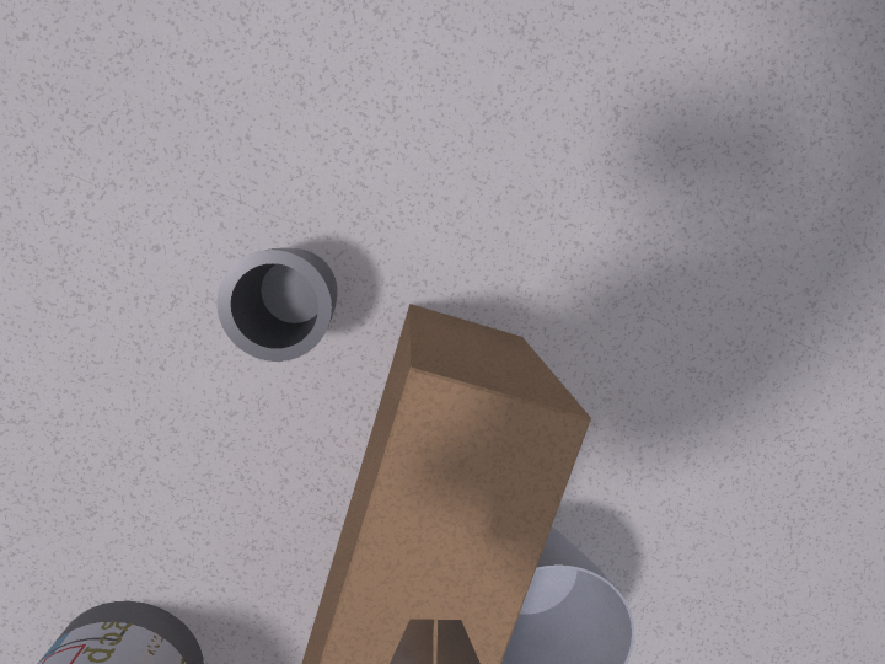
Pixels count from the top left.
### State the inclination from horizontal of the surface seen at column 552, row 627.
about 77°

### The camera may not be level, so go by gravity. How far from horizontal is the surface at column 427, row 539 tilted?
about 0°

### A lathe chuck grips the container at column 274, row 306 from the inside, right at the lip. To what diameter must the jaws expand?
about 3.1 centimetres

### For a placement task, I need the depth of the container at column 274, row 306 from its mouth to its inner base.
about 3.8 centimetres

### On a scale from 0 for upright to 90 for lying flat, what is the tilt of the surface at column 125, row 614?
about 0°

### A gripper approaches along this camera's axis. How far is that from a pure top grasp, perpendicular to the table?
about 12°

